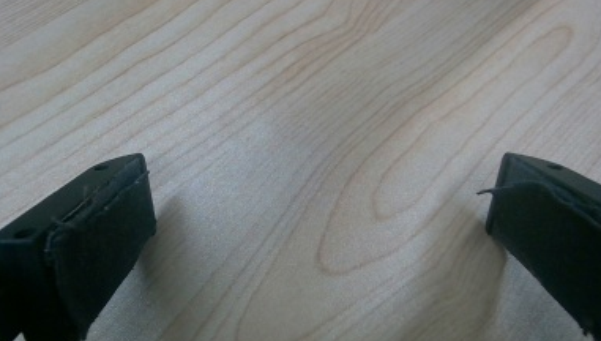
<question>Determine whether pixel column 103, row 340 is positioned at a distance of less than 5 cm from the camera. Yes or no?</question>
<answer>No.</answer>
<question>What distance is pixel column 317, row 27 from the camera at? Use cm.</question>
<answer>12.6 cm.</answer>
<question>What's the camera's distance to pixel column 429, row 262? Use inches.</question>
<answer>3.7 in.</answer>
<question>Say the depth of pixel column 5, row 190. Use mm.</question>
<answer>99 mm.</answer>
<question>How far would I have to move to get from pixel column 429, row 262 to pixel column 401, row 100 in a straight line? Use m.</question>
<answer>0.053 m.</answer>
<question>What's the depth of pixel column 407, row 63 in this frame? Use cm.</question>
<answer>12.0 cm.</answer>
